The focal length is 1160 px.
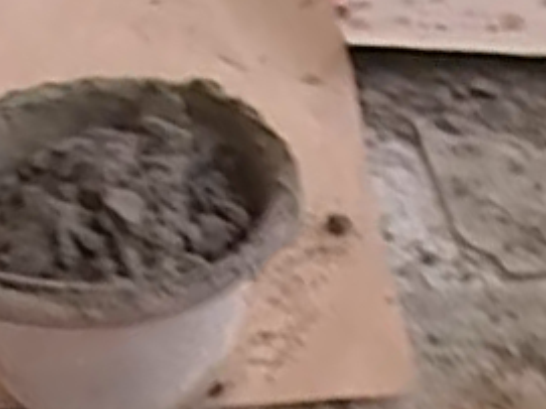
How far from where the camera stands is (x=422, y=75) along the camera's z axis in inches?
44.61

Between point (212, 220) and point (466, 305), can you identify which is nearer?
point (212, 220)

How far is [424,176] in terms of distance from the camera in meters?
1.027

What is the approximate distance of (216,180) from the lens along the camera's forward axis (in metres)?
0.780

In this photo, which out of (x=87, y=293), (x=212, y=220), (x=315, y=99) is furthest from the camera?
(x=315, y=99)

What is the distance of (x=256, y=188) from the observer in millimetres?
778

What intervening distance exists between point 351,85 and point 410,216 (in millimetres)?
191

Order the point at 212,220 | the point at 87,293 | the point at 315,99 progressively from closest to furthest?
the point at 87,293 < the point at 212,220 < the point at 315,99

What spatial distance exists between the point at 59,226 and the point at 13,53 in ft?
1.584

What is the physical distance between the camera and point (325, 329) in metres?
0.871

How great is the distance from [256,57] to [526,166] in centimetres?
29.4

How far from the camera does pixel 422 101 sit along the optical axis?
1105mm

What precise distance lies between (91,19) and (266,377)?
1.664 ft

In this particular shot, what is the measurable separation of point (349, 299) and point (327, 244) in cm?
6.4

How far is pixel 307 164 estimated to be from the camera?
102.7cm

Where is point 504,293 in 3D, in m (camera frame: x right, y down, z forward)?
(0.184, 0.070, 0.912)

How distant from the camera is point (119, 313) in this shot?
26.01 inches

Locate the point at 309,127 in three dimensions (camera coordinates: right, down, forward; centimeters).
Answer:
(3.4, -7.1, 107.0)

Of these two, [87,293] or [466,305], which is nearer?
[87,293]

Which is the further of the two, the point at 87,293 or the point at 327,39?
the point at 327,39

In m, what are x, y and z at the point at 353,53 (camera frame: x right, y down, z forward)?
(0.080, -0.150, 1.146)

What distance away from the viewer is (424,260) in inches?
37.07

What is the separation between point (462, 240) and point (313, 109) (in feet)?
0.704
